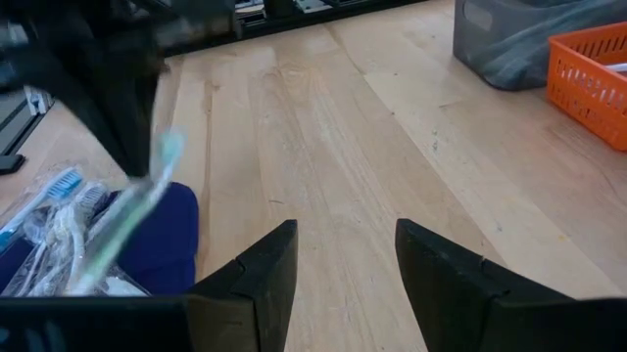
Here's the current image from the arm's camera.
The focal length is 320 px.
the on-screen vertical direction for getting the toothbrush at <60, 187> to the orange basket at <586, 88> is up
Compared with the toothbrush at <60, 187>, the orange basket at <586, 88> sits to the right in the photo.
